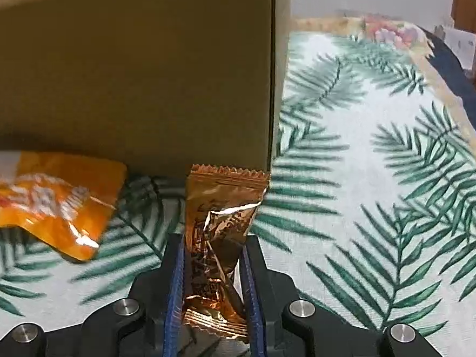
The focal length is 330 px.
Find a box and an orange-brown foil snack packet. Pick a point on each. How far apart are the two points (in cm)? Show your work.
Box: pixel (149, 58), depth ≈ 15.0 cm
Orange-brown foil snack packet: pixel (224, 197), depth ≈ 11.5 cm
Offset in the image plane ≈ 6.9 cm
Depth offset = 15.0 − 11.5 = 3.5 cm
Straight-line distance = √(offset in the image plane² + depth offset²) = √(6.9² + 3.5²) = 7.7 cm
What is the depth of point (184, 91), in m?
0.158
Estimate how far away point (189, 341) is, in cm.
13.1
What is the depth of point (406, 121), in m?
0.238
